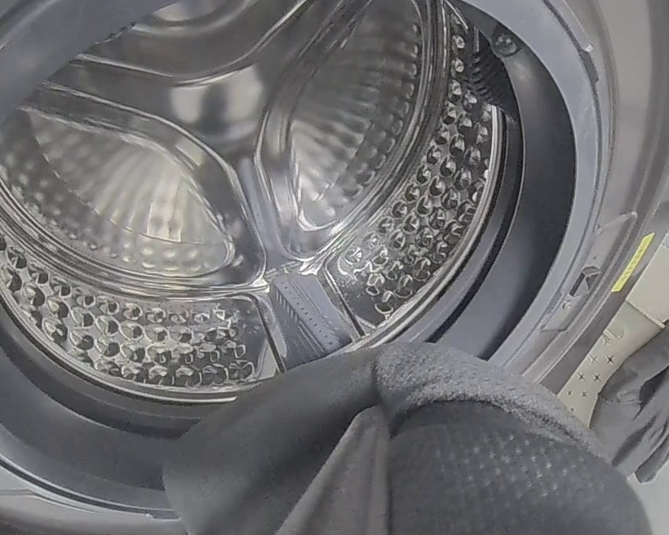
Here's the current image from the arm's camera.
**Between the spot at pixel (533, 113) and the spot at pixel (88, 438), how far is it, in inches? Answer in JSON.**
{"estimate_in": 11.6}

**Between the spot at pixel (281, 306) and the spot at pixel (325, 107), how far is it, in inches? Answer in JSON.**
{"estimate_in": 9.3}

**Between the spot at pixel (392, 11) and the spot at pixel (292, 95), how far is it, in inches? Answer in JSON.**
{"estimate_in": 5.7}

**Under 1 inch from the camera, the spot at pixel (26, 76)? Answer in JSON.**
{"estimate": false}

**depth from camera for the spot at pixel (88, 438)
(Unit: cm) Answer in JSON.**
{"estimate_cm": 22.1}

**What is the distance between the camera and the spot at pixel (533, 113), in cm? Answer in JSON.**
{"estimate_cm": 18.4}

